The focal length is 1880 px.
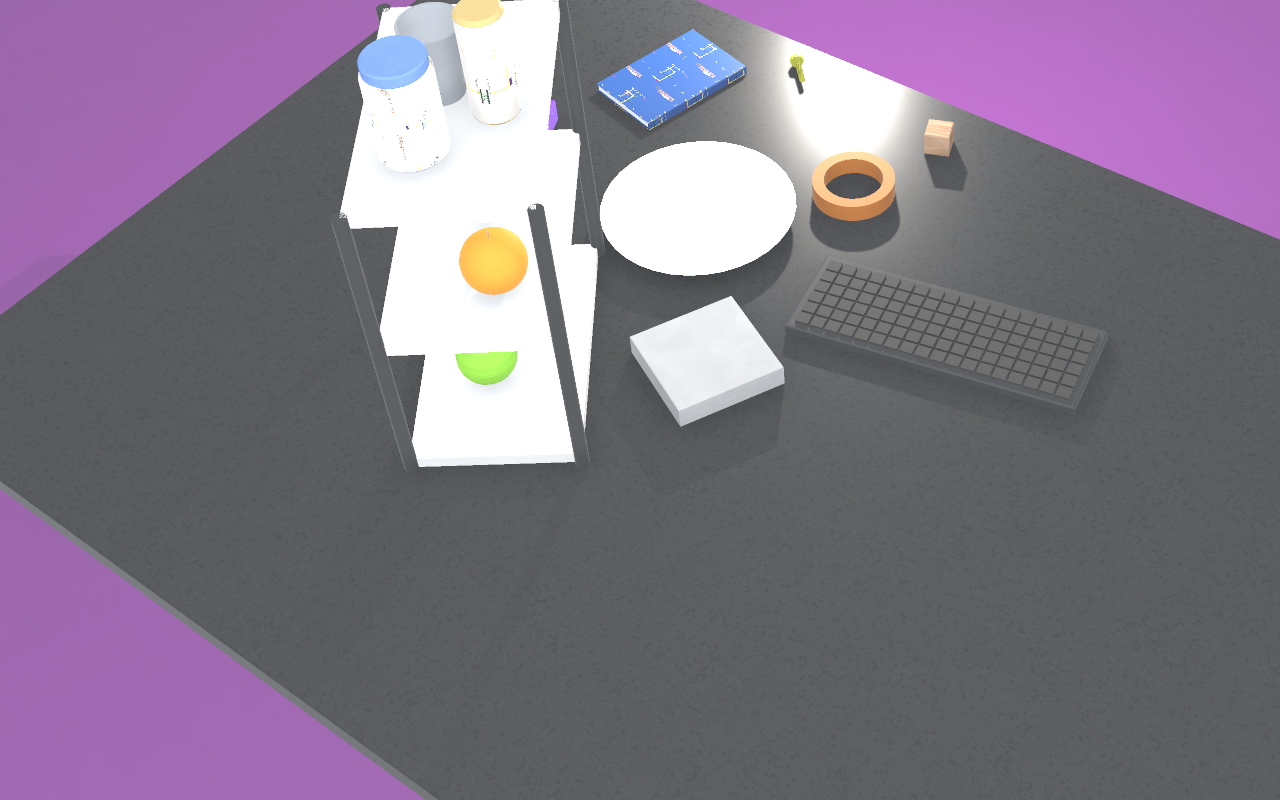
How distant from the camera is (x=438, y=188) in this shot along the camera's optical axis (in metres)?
1.914

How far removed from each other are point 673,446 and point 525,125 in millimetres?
429

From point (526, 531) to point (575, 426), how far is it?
5.12 inches

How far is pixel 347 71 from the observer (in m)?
2.702

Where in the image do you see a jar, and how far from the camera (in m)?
(403,103), 1.861 m

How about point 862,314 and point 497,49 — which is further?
point 862,314

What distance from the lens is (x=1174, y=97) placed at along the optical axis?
3436 millimetres

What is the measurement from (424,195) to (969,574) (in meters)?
0.702

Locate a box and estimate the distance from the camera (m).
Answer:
(706, 360), 2.219 m

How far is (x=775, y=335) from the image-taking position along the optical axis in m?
2.276

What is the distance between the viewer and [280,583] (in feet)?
6.881

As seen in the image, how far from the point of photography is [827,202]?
2391mm

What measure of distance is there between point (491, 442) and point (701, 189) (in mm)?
492

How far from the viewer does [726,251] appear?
2372mm

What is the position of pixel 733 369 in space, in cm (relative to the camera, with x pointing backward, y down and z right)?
(-220.6, -3.6, 11.0)

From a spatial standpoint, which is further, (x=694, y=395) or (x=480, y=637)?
(x=694, y=395)

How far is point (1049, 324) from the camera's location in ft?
7.289

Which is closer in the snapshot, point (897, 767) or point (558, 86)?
point (897, 767)

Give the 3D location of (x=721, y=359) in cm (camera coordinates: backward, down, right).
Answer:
(-221.8, -4.8, 9.6)
